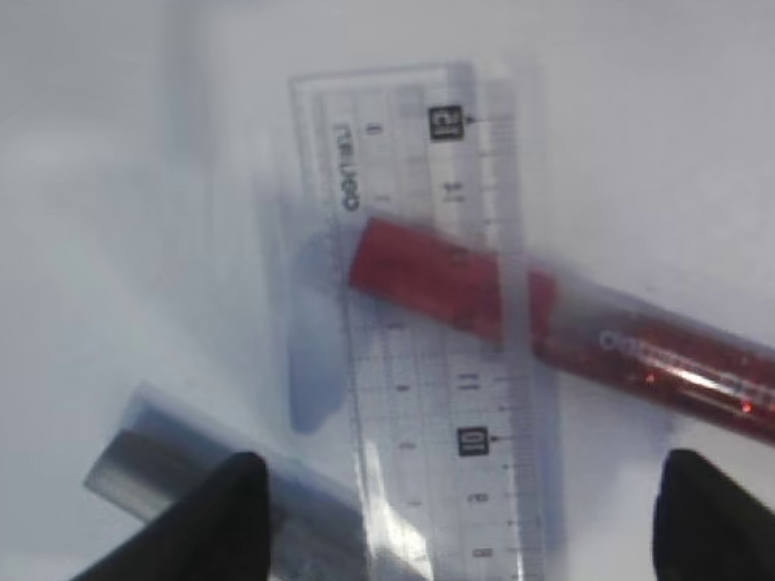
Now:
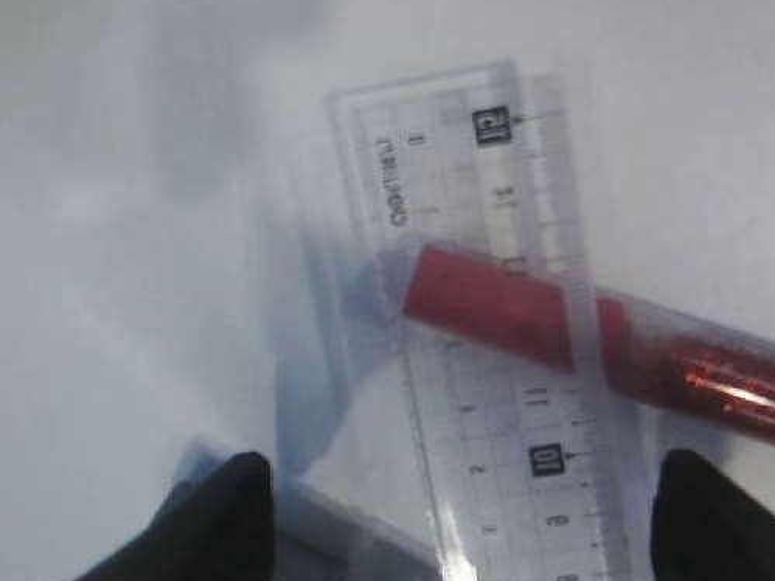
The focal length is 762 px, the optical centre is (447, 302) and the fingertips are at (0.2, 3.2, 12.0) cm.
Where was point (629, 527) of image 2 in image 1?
[549, 505]
